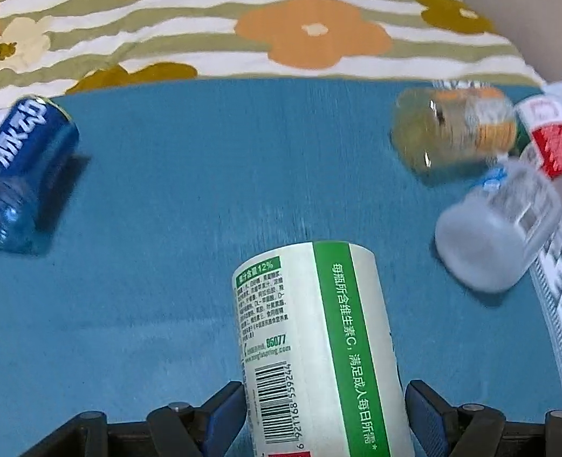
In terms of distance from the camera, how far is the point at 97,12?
0.746 meters

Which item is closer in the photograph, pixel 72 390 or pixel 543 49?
pixel 72 390

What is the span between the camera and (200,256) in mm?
233

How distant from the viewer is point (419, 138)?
256 millimetres

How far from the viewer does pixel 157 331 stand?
0.207 meters

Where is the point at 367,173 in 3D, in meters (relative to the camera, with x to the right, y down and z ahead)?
(0.059, -0.039, 0.275)

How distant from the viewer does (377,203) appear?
10.27 inches

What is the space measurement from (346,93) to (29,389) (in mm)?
313

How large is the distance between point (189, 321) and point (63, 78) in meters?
0.636

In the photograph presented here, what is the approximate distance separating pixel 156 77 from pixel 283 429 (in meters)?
0.624

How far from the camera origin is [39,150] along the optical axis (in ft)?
0.702

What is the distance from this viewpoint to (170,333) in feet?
0.682

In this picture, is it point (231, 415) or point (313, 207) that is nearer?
point (231, 415)

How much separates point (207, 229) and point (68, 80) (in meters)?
0.581

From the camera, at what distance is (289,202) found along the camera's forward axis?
0.257m

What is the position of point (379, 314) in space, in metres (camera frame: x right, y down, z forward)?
(0.033, 0.029, 0.132)

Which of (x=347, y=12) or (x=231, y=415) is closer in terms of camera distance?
(x=231, y=415)

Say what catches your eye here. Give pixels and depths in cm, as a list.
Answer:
- blue cloth (163, 259): 23.1 cm
